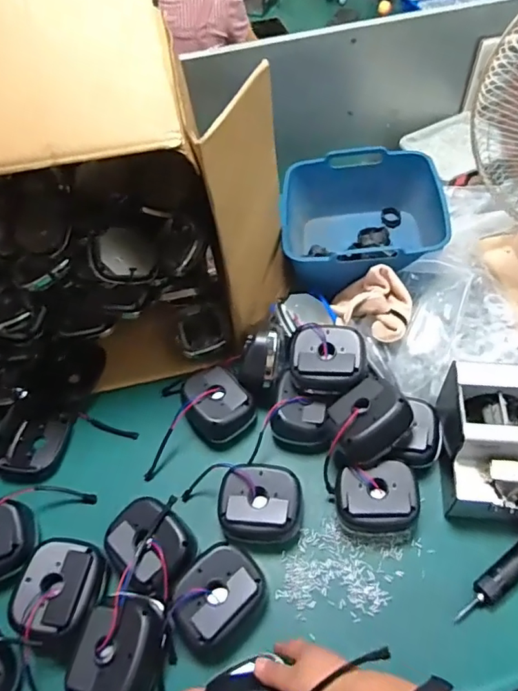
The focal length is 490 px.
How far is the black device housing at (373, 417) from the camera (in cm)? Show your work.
Endpoints: (335, 460), (409, 403)
Physical span ≈ 13.2 cm
Span in pixels = √((409 - 335)² + (460 - 403)²) = 93 px
Depth = focal length × physical span / span in pixels = 490 × 13.2 / 93 = 69.5 cm
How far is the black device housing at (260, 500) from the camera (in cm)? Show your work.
Endpoints: (217, 505), (302, 505)
Physical span ≈ 12.1 cm
Span in pixels = 302 - 217 = 85 px
Depth = focal length × physical span / span in pixels = 490 × 12.1 / 85 = 69.8 cm
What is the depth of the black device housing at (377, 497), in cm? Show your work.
Endpoints: (334, 497), (419, 497)
Physical span ≈ 12.0 cm
Span in pixels = 419 - 334 = 85 px
Depth = focal length × physical span / span in pixels = 490 × 12.0 / 85 = 69.2 cm
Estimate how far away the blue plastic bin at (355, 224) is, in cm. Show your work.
Endpoints: (280, 224), (451, 224)
Physical span ≈ 33.3 cm
Span in pixels = 451 - 280 = 171 px
Depth = focal length × physical span / span in pixels = 490 × 33.3 / 171 = 95.4 cm
